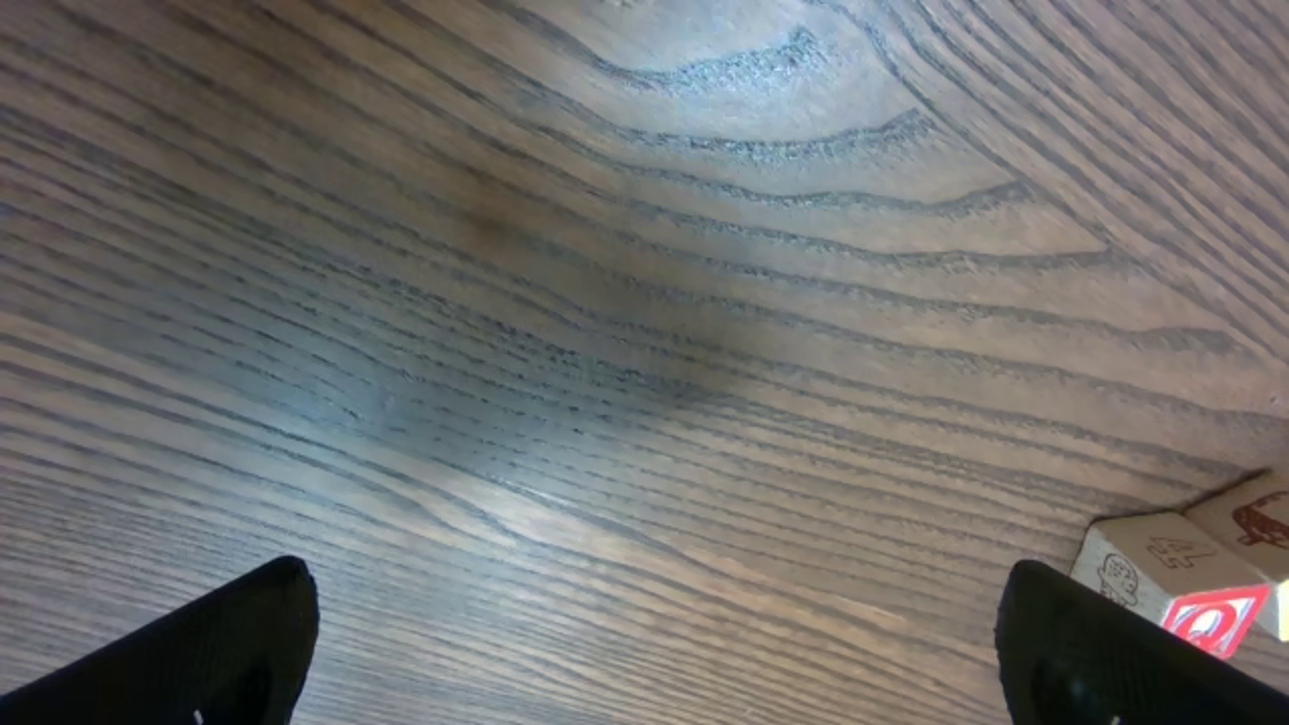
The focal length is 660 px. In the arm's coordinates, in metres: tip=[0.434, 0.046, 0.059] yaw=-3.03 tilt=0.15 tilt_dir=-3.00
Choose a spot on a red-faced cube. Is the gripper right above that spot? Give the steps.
Red-faced cube: pixel (1153, 562)
Going straight down, the gripper lands at: (601, 384)
Error right in the image ≈ 0.153 m
Error up in the image ≈ -0.057 m
Image right, in the arm's axes = (cos(yaw), sin(yaw)) = (cos(-3.03), sin(-3.03)) = (-0.994, -0.111)
Image up, in the arm's axes = (-sin(yaw), cos(yaw)) = (0.111, -0.994)
Move = error right * image right + error up * image up = 0.153 * (-0.994, -0.111) + (-0.057) * (0.111, -0.994) = (-0.158, 0.040) m
New position = tip + move = (0.434, 0.046) + (-0.158, 0.040) = (0.276, 0.086) m
Length of the move = sqrt((-0.158)^2 + 0.040^2) = 0.163 m
Lined up (within 0.02 m)? 0.163 >= 0.02, so no
